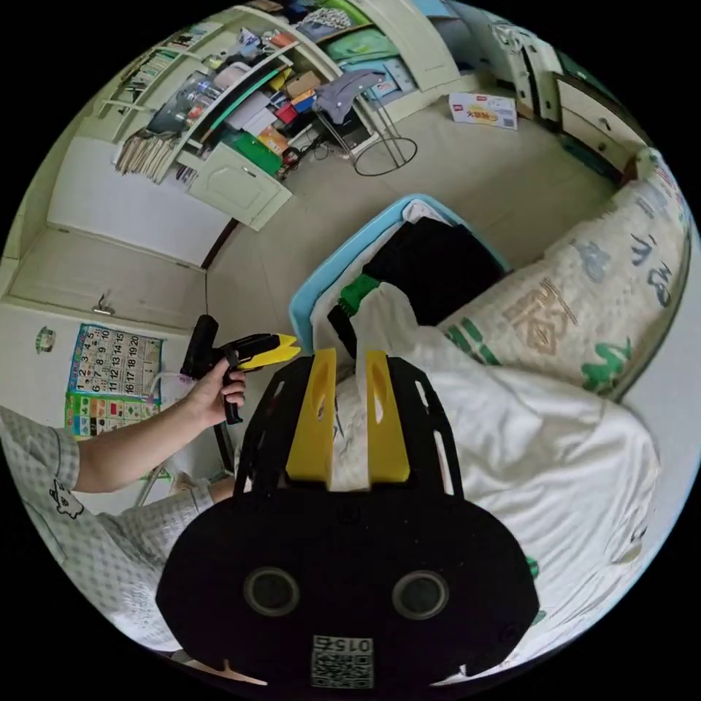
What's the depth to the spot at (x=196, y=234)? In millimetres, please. Roughly 1770 mm
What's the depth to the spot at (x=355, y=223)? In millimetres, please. Roughly 1090 mm
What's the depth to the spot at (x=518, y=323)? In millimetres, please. Roughly 196 mm
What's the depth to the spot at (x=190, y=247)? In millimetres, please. Roughly 1871 mm
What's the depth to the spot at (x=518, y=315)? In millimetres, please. Roughly 198 mm
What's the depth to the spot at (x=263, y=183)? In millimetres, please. Roughly 1251 mm
